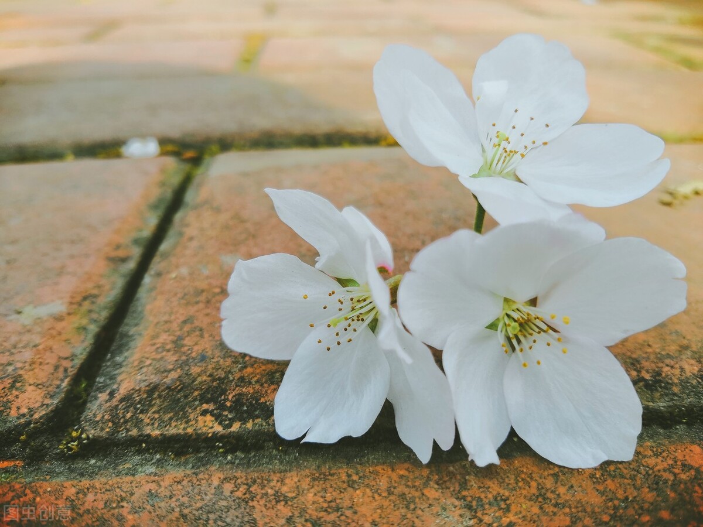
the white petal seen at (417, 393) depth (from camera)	3.0 in
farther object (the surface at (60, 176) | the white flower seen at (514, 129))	the surface at (60, 176)
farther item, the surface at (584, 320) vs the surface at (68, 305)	the surface at (68, 305)
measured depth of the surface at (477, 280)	3.0 in
